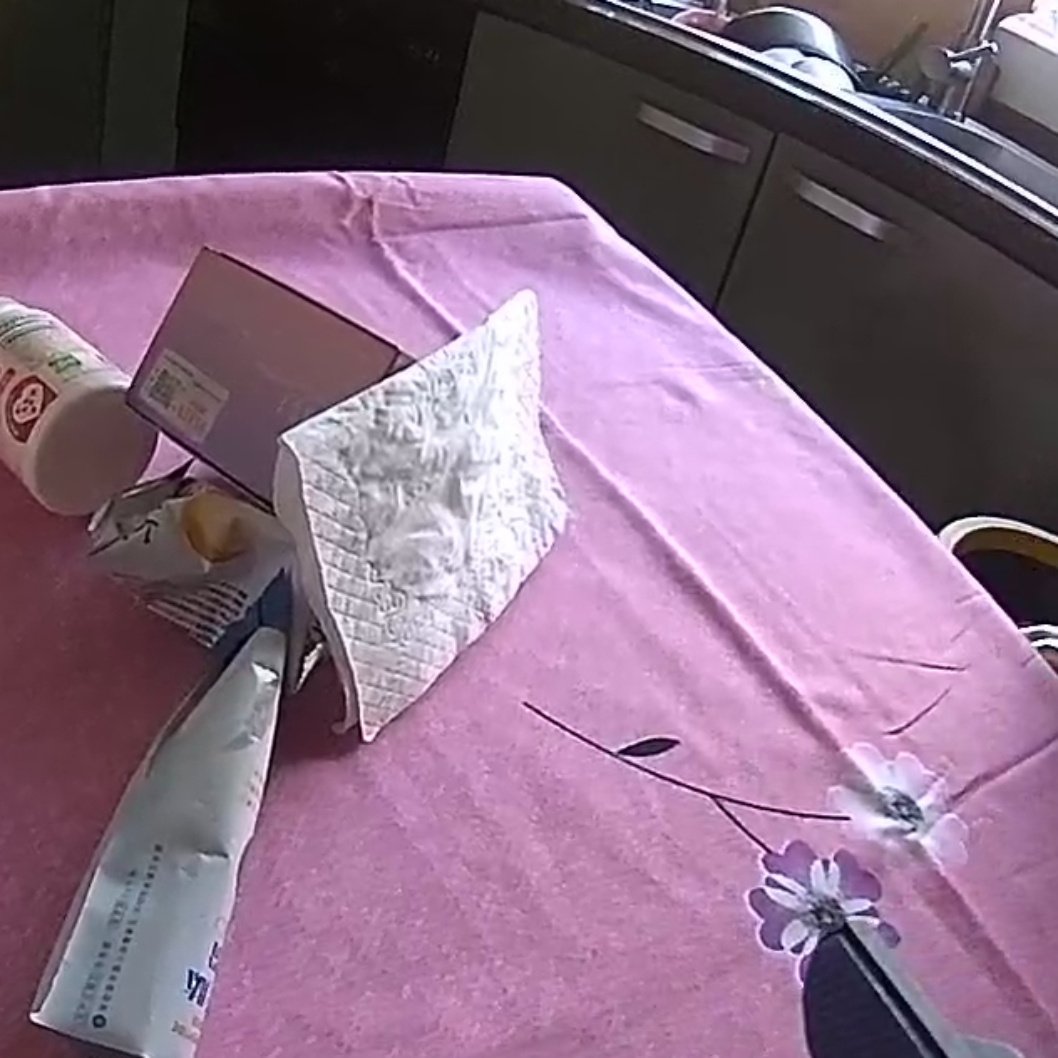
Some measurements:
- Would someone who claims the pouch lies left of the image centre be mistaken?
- No
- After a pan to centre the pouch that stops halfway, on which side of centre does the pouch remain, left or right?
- Left
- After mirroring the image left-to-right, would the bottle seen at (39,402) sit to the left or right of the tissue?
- Right
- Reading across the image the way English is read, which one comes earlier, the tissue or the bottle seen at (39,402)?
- The bottle
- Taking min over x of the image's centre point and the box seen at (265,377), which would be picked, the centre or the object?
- The object
